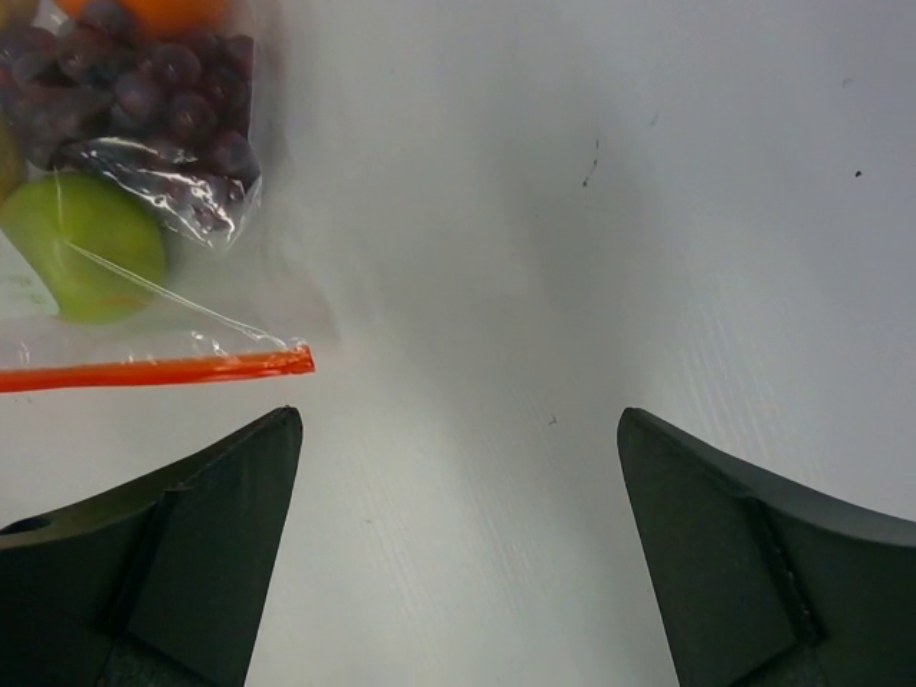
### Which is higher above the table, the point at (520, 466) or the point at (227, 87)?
The point at (227, 87)

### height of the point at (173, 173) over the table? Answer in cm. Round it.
5 cm

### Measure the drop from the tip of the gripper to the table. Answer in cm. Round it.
15 cm

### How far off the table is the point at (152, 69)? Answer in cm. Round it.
6 cm

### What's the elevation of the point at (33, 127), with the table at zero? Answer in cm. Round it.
7 cm

